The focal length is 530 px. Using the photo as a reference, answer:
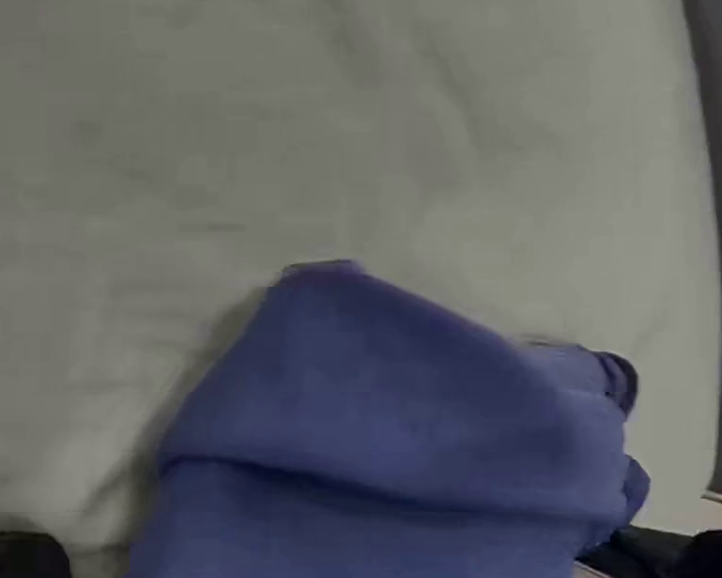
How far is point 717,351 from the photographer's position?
0.879 metres

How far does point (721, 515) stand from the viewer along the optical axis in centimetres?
76.3

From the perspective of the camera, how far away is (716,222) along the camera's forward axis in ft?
3.205

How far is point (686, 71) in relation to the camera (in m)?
0.872
